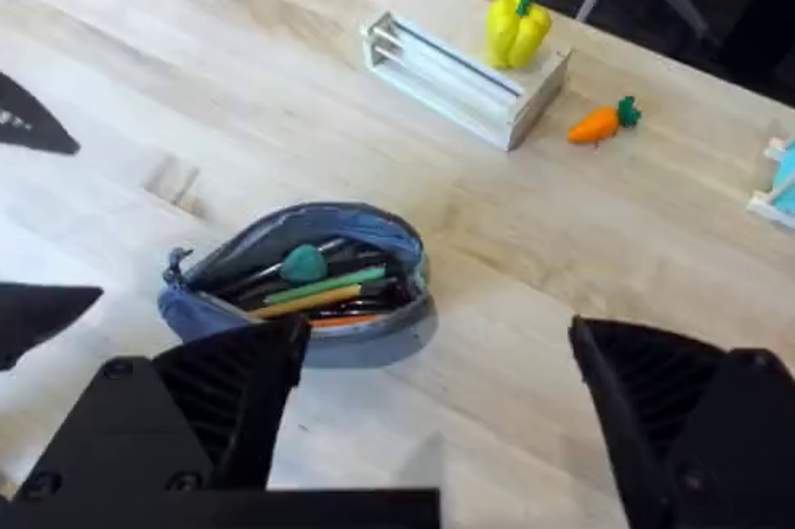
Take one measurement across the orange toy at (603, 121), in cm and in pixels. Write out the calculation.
True size ≈ 7.4 cm
Edges: (567, 137), (634, 109)
Apparent size = √((634 − 567)² + (137 − 109)²) = 73 px
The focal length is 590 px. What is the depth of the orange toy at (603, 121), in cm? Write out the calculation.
Depth = focal length × true size ÷ apparent size = 590 × 7.4 ÷ 73 = 59.8 cm
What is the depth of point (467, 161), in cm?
60.8
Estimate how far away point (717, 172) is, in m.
0.60
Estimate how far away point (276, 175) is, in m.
0.60
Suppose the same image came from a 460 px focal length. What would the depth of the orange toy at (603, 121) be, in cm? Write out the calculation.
Depth = focal length × true size ÷ apparent size = 460 × 7.4 ÷ 73 = 46.6 cm
